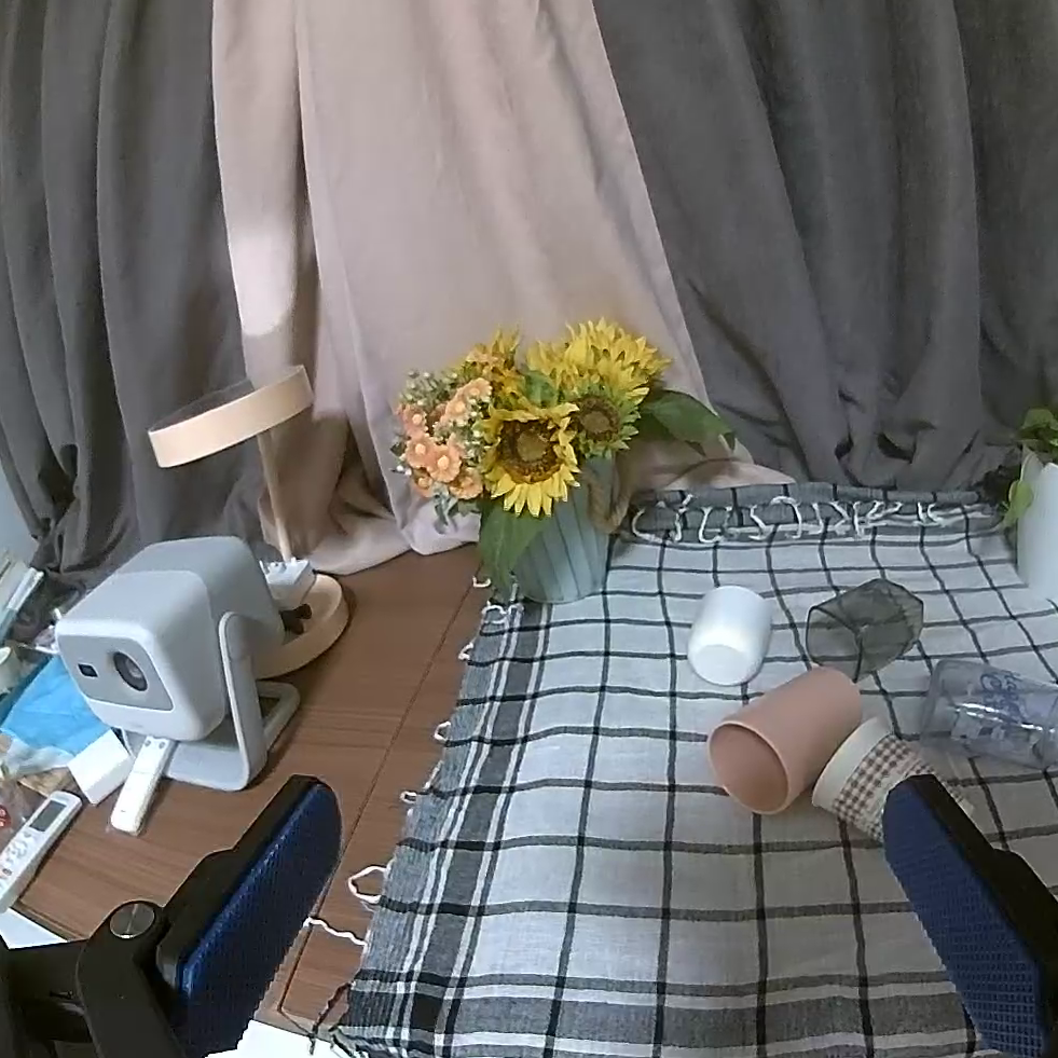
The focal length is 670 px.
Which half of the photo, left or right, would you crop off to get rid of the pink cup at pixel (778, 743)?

right

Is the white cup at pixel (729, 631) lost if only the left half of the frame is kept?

yes

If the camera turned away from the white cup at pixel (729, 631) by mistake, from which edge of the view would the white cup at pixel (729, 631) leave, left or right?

right

